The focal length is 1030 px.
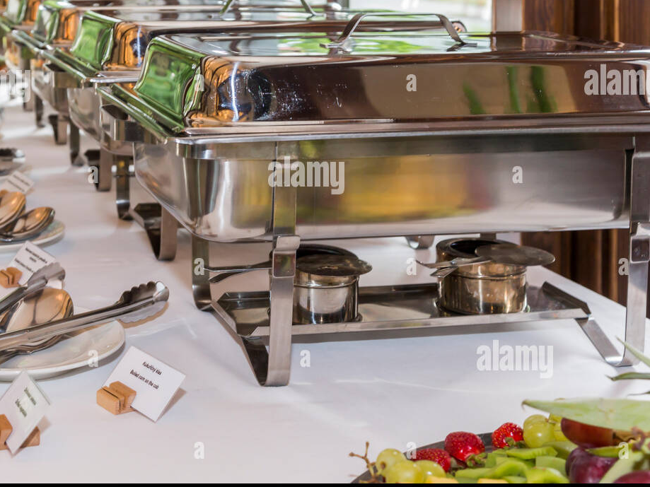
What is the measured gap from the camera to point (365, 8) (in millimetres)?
2610

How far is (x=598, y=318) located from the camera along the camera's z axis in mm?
1412

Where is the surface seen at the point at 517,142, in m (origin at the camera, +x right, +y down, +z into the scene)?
(0.22, -0.11, 1.15)

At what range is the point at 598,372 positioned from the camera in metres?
1.22

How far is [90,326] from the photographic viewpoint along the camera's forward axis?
1227 mm

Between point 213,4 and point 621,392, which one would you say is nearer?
point 621,392

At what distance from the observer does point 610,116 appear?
117 cm

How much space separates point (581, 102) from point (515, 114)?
0.27ft

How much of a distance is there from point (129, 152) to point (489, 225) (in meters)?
0.84

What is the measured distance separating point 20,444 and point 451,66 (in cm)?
61

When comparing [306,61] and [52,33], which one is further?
[52,33]

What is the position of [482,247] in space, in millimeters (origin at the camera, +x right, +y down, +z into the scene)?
(201, 5, 1314)

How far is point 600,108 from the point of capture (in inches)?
46.5

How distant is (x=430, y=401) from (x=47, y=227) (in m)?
0.93

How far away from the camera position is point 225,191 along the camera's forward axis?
3.59ft

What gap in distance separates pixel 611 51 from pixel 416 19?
661 mm

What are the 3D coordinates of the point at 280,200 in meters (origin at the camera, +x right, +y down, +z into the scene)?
(-0.05, -0.05, 1.10)

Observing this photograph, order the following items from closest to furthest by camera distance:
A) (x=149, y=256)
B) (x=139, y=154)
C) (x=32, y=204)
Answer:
1. (x=139, y=154)
2. (x=149, y=256)
3. (x=32, y=204)

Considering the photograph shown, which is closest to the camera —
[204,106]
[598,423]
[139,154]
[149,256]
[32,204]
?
[598,423]

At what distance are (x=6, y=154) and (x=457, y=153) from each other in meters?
1.58

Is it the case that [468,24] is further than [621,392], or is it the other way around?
[468,24]

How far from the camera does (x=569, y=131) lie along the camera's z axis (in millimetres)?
1145

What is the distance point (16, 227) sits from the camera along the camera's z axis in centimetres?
175
